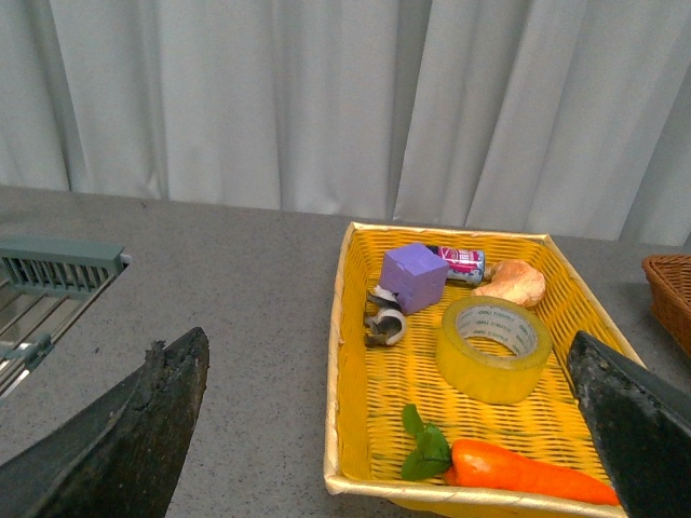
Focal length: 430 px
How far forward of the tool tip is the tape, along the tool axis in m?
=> 0.221
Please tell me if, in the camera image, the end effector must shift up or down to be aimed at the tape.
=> down
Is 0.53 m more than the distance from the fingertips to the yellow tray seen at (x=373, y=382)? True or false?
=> true
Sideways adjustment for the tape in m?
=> 0.129 to the right
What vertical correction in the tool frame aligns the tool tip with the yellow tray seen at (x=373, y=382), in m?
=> 0.255 down
